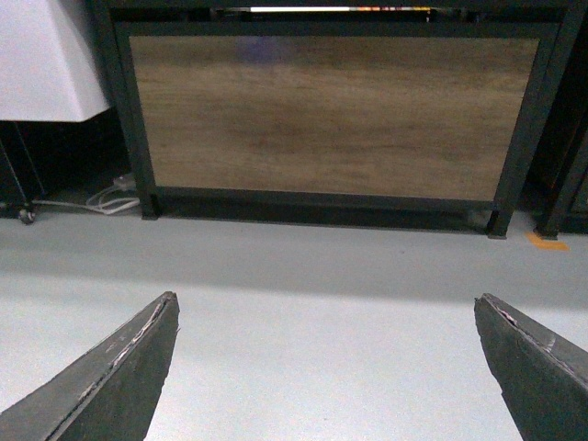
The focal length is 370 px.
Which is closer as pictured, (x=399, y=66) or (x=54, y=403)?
(x=54, y=403)

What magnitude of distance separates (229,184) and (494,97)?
0.727 m

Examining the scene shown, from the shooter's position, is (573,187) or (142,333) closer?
(142,333)

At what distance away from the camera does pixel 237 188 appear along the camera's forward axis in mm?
1078

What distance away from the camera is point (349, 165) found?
1.001 m

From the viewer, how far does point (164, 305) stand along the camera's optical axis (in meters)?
0.091

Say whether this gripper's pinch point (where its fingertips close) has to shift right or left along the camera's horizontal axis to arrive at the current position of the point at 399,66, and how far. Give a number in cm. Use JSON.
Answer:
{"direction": "right", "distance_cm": 24.0}

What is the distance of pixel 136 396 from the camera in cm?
7.9

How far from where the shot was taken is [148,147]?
103.8cm

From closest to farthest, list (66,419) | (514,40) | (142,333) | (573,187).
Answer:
1. (66,419)
2. (142,333)
3. (514,40)
4. (573,187)

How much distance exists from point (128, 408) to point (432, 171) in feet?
3.327

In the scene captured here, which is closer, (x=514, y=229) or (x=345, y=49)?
(x=345, y=49)

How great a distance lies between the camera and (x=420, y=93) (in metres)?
0.884

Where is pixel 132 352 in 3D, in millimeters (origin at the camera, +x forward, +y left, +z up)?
(76, 34, -27)

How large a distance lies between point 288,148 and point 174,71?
0.346m

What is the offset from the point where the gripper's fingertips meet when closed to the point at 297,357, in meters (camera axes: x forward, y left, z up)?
(0.620, 0.002, -0.239)

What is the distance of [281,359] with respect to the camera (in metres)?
0.716

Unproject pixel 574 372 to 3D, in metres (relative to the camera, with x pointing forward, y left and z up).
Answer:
(0.069, -0.054, -0.028)

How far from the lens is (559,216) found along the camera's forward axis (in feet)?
3.530

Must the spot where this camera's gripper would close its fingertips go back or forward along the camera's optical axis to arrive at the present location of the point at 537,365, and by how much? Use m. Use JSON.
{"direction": "back", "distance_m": 0.023}

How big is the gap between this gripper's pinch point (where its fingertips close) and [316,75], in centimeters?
87.7

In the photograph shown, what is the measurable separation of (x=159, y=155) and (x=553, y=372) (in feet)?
3.587

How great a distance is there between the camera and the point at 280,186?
3.470 feet

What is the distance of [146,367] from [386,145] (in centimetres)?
95.0

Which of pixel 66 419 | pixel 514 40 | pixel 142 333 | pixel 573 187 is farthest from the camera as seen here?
pixel 573 187

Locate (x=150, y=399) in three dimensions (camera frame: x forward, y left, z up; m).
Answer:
(0.085, 0.034, -0.041)

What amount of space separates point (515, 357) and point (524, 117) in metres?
1.004
